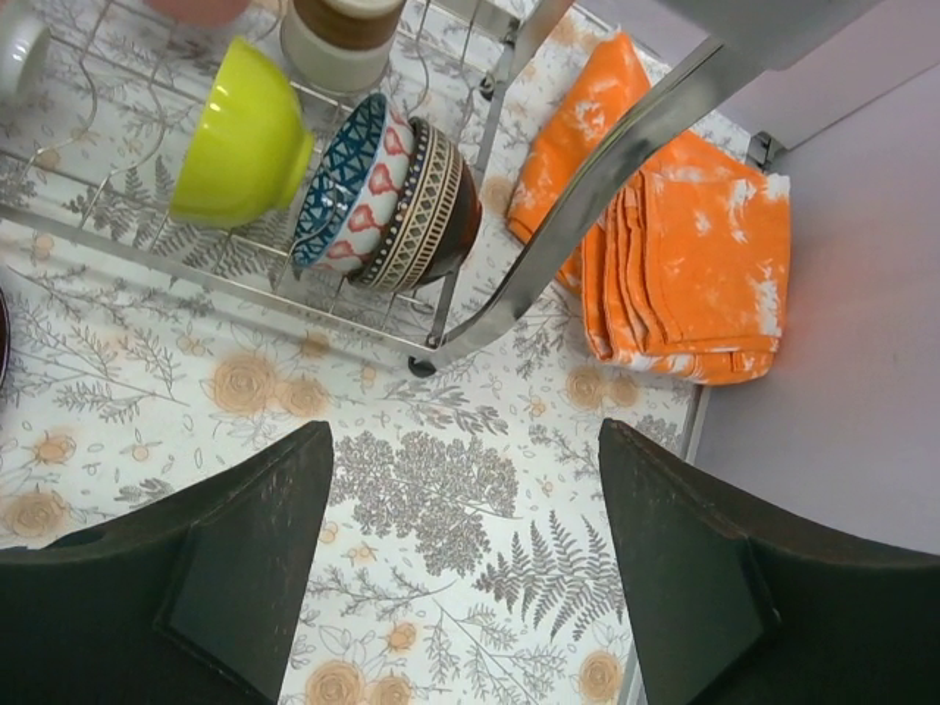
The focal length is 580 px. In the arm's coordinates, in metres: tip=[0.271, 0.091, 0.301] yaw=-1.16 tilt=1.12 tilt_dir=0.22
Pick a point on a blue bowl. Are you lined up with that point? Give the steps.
Blue bowl: at (341, 175)
Where the gripper would land if it went straight down: (321, 462)
Error right in the picture ≈ -0.014 m (as if seen from straight overhead; perspective puts the point's pixel right of the landing spot)
Error up in the picture ≈ 0.155 m
Picture right, in the arm's axes = (cos(yaw), sin(yaw)) = (cos(-1.16), sin(-1.16)) = (0.399, -0.917)
Picture up, in the arm's axes = (-sin(yaw), cos(yaw)) = (0.917, 0.399)
Move = error right · picture right + error up · picture up = -0.014 · (0.399, -0.917) + 0.155 · (0.917, 0.399) = (0.137, 0.075) m
Target = tip + move = (0.271, 0.091) + (0.137, 0.075) = (0.408, 0.166) m
Distance to move = √(0.137² + 0.075²) = 0.156 m
Lined up (within 0.02 m)? 0.156 ≥ 0.02, so no
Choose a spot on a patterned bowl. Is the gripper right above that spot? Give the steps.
Patterned bowl: at (347, 209)
Where the gripper would land if it went straight down: (321, 462)
Error right in the picture ≈ -0.011 m (as if seen from straight overhead; perspective puts the point's pixel right of the landing spot)
Error up in the picture ≈ 0.132 m
Picture right, in the arm's axes = (cos(yaw), sin(yaw)) = (cos(-1.16), sin(-1.16)) = (0.399, -0.917)
Picture up, in the arm's axes = (-sin(yaw), cos(yaw)) = (0.917, 0.399)
Move = error right · picture right + error up · picture up = -0.011 · (0.399, -0.917) + 0.132 · (0.917, 0.399) = (0.117, 0.063) m
Target = tip + move = (0.271, 0.091) + (0.117, 0.063) = (0.388, 0.154) m
Distance to move = √(0.117² + 0.063²) = 0.133 m
Lined up (within 0.02 m)? 0.133 ≥ 0.02, so no
